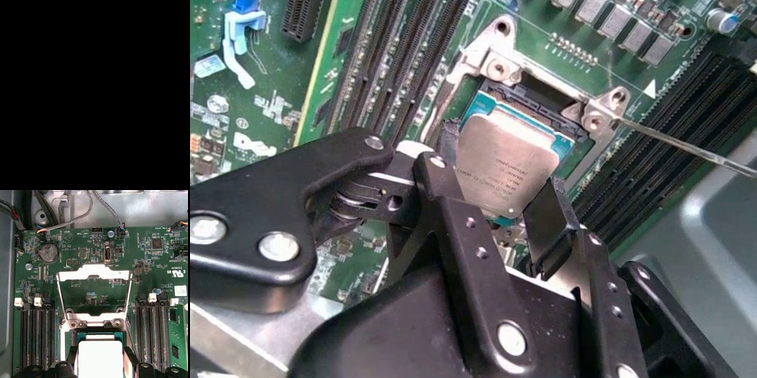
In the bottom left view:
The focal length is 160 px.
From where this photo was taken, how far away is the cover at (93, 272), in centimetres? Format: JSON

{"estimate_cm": 12.3}

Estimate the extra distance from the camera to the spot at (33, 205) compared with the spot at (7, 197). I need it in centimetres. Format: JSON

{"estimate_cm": 3.5}

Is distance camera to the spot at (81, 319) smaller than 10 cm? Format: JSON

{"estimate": false}

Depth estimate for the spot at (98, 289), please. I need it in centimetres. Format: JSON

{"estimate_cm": 17.3}

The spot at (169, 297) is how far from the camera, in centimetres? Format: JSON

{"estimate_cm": 17.1}

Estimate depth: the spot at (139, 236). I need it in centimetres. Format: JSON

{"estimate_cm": 17.9}

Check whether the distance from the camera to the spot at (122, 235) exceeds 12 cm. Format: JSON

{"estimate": true}

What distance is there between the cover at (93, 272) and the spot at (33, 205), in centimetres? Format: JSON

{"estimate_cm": 14.7}

